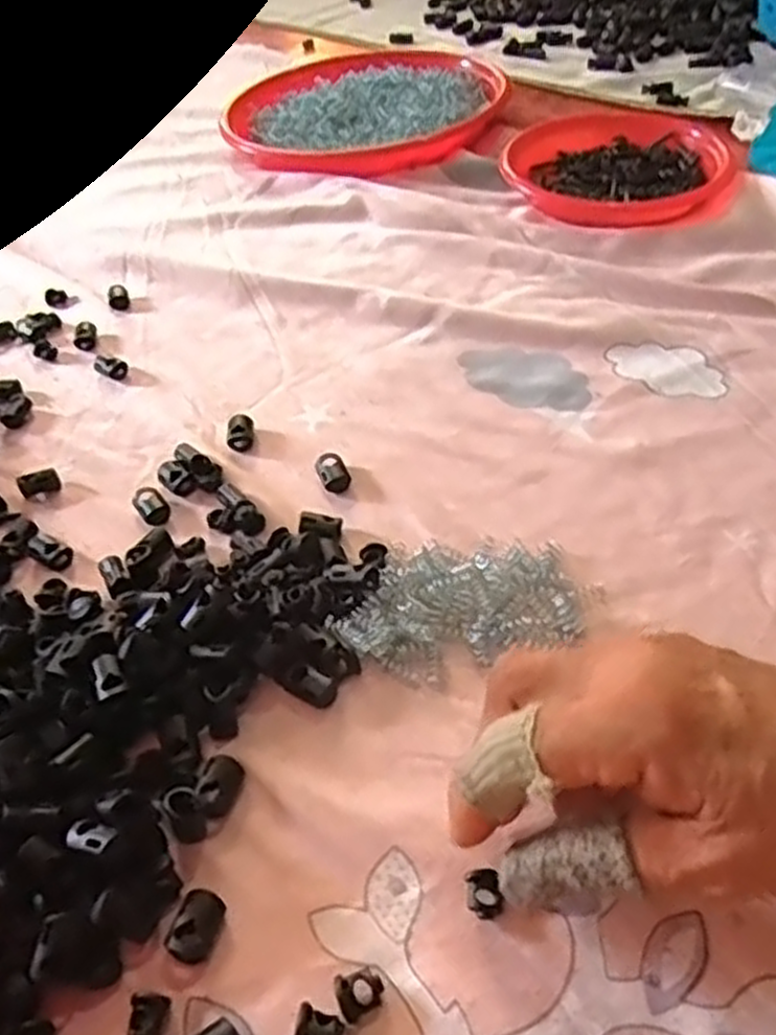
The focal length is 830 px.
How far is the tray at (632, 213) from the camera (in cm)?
64.2
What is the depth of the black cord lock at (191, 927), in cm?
26.4
